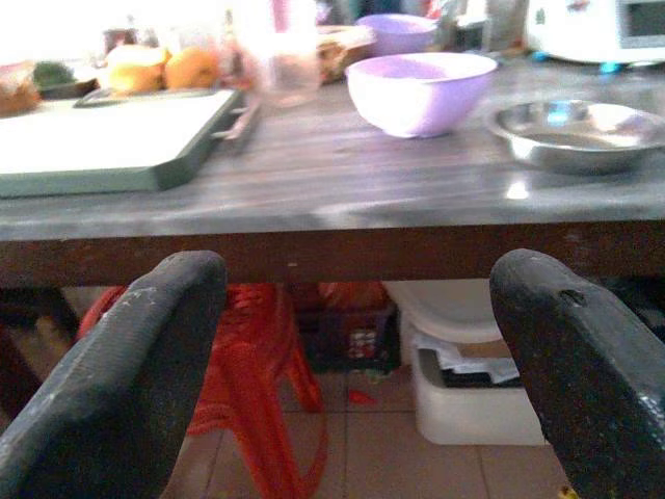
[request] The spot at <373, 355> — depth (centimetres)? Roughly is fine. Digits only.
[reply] 106
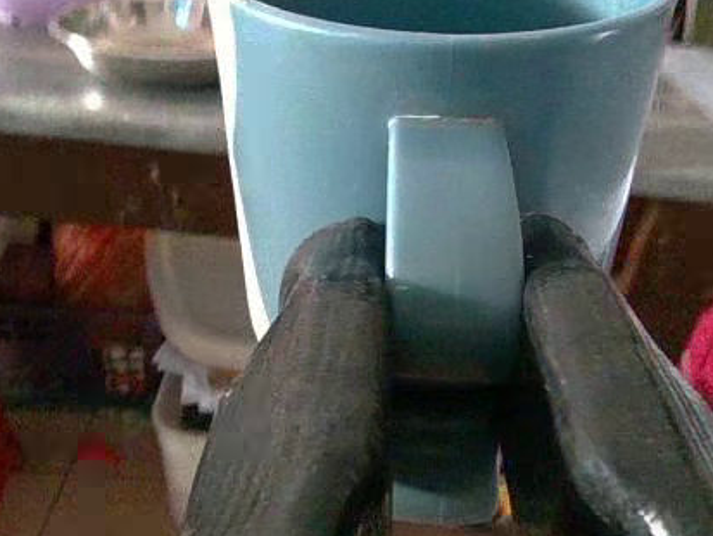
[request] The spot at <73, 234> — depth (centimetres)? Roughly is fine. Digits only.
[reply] 98
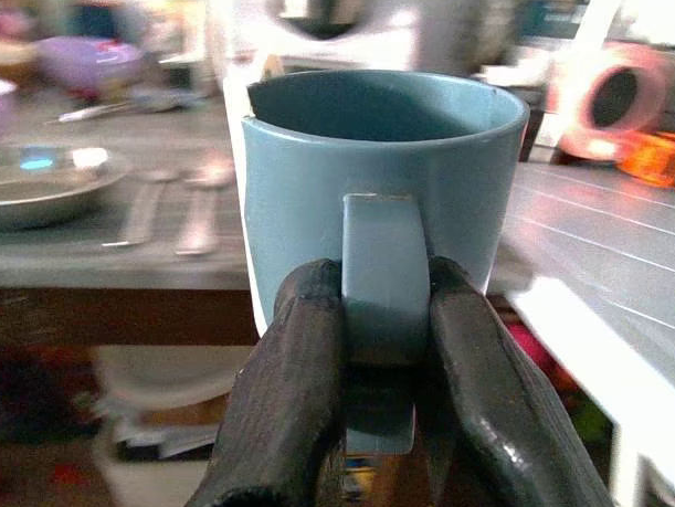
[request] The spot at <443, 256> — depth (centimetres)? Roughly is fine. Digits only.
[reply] 10
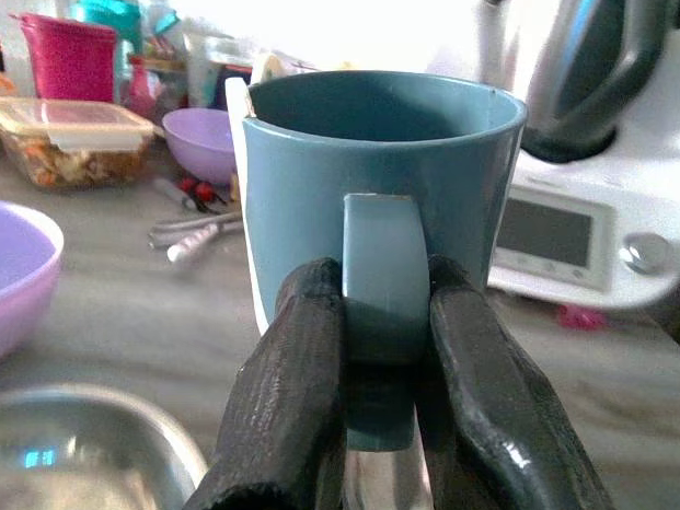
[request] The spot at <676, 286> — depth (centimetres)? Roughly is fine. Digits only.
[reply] 37
